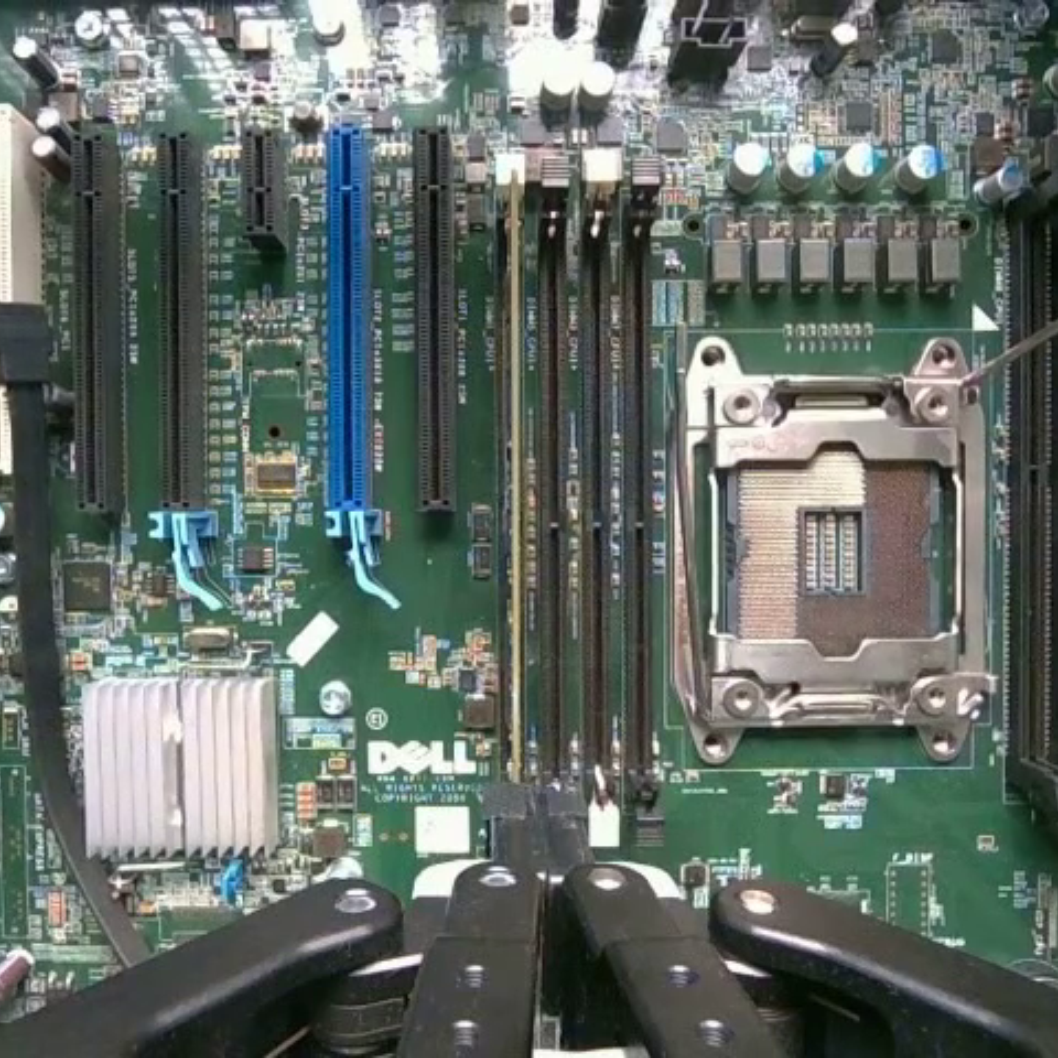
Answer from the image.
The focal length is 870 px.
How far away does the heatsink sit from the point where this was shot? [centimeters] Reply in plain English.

That's 20.4cm.

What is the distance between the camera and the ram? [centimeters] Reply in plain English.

Roughly 20.4cm from the viewpoint.

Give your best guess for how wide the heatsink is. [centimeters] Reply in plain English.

4.5cm, roughly.

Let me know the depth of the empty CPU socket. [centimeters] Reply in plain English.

About 20.8cm.

